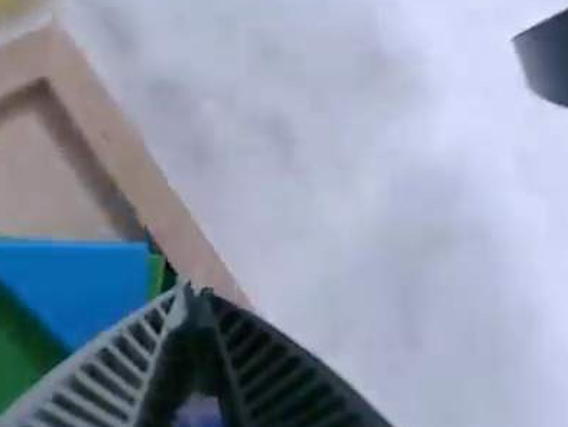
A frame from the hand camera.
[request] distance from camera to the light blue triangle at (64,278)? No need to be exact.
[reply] 12 cm
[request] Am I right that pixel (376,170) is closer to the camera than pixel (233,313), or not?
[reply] no
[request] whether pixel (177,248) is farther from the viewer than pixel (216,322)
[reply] yes
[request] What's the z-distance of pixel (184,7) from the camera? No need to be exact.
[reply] 15 cm
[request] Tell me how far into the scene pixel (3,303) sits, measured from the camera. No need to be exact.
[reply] 12 cm
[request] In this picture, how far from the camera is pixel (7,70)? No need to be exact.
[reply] 13 cm
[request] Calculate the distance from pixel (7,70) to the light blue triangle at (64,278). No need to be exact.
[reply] 5 cm
